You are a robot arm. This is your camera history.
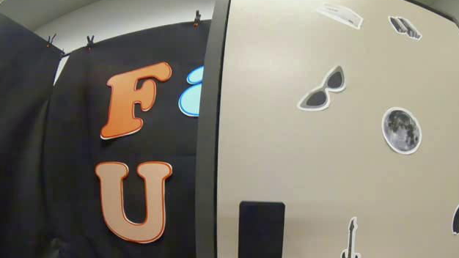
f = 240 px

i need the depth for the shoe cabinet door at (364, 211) 168 mm
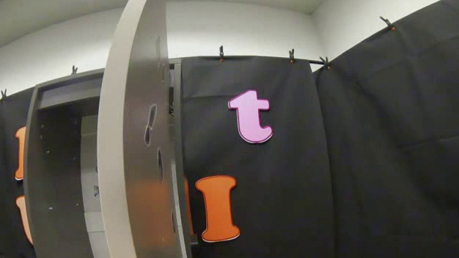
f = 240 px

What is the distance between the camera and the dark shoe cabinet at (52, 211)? 464 mm
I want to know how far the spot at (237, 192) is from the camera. 968 mm
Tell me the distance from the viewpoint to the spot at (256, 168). 1013 mm
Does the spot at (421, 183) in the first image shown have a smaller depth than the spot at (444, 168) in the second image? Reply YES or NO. YES
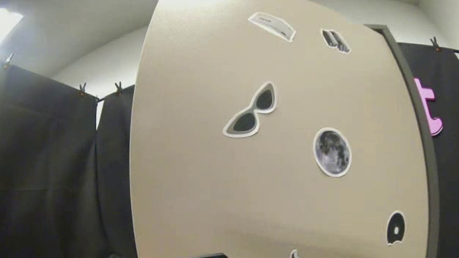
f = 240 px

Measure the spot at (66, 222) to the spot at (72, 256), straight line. 161 mm
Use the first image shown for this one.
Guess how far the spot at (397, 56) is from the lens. 210 mm
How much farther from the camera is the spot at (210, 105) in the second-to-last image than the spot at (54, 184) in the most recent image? 329 mm
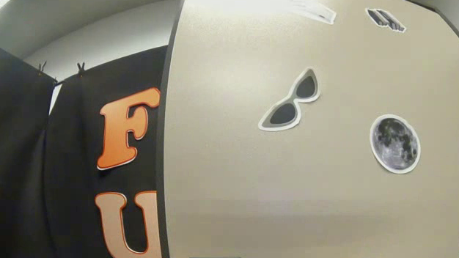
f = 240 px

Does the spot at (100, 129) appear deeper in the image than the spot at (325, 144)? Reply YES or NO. YES
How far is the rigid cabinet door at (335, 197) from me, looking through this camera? 146 mm
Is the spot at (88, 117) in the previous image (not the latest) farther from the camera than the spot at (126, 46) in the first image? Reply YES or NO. YES
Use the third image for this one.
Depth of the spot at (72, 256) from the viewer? 677 mm
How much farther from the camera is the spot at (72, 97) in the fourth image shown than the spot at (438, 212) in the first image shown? 611 mm
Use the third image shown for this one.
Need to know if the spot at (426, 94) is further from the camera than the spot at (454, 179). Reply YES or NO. YES
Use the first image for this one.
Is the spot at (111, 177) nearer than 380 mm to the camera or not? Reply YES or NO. NO
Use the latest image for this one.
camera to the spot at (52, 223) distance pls 570 mm
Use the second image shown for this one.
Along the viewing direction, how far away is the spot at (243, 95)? 1132 mm
